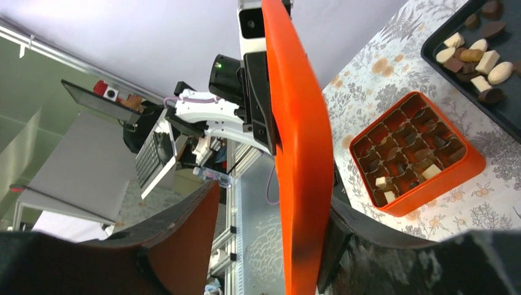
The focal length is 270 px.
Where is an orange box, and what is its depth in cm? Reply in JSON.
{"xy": [411, 141], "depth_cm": 51.9}
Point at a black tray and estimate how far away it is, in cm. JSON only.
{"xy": [504, 112], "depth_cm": 42.4}
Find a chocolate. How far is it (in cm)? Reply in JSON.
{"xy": [493, 30], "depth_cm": 47.7}
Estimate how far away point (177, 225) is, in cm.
8.2
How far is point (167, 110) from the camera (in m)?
0.579
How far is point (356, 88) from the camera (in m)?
0.747
